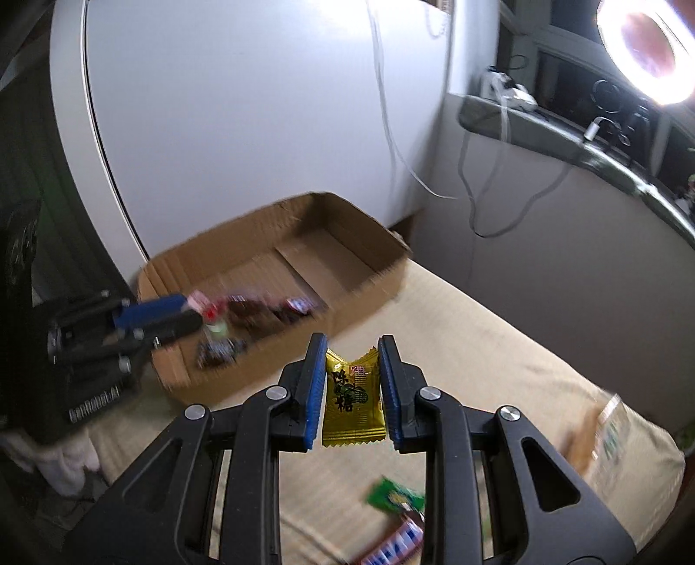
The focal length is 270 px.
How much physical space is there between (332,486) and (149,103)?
1.247 ft

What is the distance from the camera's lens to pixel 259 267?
32.0cm

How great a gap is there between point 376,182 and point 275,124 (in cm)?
25.2

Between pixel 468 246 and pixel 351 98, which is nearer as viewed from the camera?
pixel 351 98

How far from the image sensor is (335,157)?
39.4 cm

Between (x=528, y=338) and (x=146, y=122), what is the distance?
1.554 feet

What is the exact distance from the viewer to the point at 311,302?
28.3 centimetres

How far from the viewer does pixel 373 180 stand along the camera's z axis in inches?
19.25

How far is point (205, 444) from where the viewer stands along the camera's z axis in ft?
0.179

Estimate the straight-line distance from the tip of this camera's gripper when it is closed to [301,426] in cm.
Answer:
6.3

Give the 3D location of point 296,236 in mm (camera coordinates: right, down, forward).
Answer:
(-72, -51, 358)

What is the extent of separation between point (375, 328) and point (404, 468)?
0.142m

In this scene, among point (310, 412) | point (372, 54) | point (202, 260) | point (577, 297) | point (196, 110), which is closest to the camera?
point (310, 412)

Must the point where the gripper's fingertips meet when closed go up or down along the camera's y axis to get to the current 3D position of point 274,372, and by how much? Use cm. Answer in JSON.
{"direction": "down", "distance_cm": 5.2}

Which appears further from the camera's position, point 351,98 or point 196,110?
point 351,98

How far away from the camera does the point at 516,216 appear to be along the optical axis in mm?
493

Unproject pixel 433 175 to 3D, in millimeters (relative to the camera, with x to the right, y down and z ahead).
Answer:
(209, -245, 611)

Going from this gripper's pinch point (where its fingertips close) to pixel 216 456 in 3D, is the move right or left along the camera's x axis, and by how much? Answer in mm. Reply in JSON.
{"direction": "left", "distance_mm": 41}

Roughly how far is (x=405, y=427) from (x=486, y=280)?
0.653 meters

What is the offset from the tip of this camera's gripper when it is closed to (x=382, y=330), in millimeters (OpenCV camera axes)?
(32, 21, 137)

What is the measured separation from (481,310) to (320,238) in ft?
0.743

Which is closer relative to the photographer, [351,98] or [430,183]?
[351,98]

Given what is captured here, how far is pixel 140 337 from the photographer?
0.372 feet

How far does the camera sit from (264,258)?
1.090 ft

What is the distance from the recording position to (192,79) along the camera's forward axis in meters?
0.184

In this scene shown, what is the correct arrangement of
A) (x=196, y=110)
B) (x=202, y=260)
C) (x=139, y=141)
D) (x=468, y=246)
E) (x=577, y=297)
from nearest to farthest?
(x=139, y=141)
(x=196, y=110)
(x=202, y=260)
(x=577, y=297)
(x=468, y=246)

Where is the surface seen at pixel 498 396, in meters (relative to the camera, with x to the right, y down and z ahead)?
(0.144, 0.117, 0.209)
